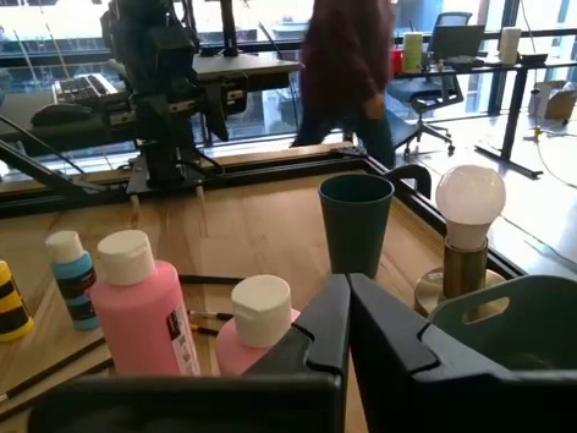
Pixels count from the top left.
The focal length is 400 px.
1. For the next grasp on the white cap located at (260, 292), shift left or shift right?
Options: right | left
left
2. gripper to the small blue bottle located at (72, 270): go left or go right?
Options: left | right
left
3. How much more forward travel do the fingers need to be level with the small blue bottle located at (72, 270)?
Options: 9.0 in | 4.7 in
9.0 in
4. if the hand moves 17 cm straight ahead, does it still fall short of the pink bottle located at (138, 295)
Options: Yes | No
No
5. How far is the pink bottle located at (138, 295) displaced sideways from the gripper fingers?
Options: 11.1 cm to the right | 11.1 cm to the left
11.1 cm to the left
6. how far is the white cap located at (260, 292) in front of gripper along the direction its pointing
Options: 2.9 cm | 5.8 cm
5.8 cm
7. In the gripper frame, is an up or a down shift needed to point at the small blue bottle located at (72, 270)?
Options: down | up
down
